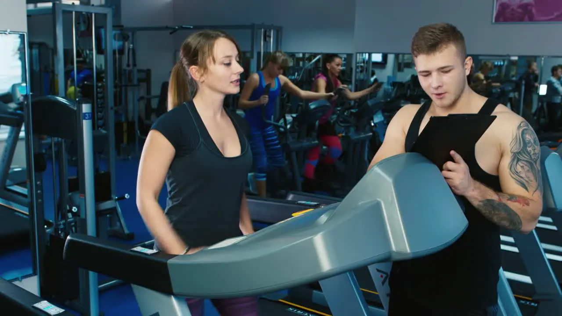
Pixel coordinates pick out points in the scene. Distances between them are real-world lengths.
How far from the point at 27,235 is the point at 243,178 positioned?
3.05 meters

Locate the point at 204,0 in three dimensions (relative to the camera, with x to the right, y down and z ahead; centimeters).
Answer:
(-147, -305, 1048)

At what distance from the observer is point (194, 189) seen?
166cm

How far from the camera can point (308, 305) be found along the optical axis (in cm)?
295

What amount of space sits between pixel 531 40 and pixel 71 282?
5.45 m

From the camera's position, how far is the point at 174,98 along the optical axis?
1.87 metres

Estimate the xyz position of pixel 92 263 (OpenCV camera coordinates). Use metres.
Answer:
(-0.40, 0.22, 1.14)

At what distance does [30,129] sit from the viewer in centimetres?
293

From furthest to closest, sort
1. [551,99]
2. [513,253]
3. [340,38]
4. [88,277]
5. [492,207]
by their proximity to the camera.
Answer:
[340,38]
[551,99]
[513,253]
[88,277]
[492,207]

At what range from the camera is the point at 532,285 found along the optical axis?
345 centimetres

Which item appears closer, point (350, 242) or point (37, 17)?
point (350, 242)

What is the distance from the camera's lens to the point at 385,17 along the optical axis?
7125 millimetres

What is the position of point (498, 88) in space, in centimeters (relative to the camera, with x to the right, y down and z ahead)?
(260, -83, 647)

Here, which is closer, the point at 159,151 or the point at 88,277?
the point at 159,151

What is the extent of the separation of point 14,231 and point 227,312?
10.1 ft

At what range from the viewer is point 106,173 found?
129 inches

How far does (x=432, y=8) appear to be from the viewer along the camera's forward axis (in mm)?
6734

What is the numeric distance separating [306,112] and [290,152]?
443 mm

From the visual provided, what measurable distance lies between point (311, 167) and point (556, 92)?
2960mm

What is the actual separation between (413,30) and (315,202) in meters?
4.82

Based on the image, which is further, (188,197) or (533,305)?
(533,305)

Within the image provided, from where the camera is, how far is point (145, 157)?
161 centimetres

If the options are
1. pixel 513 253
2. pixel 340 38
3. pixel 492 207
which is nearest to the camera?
pixel 492 207
